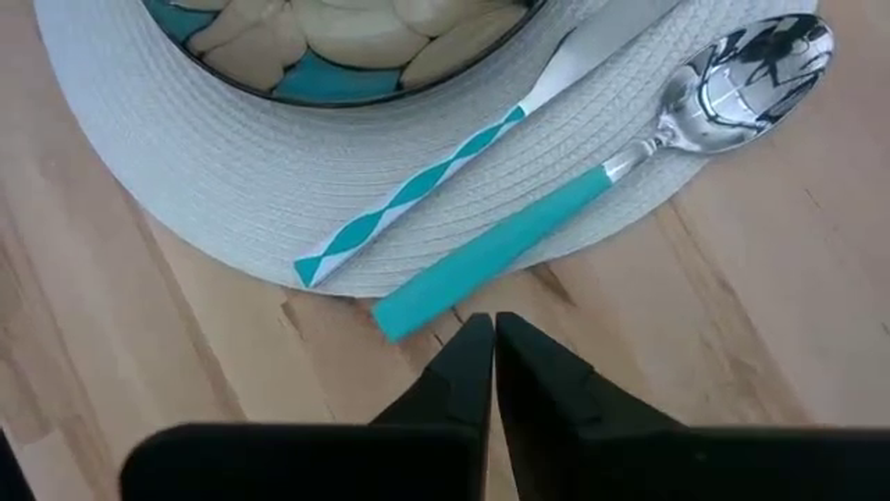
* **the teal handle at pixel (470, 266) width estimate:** 1.7 cm
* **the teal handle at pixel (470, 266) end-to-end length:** 11.0 cm
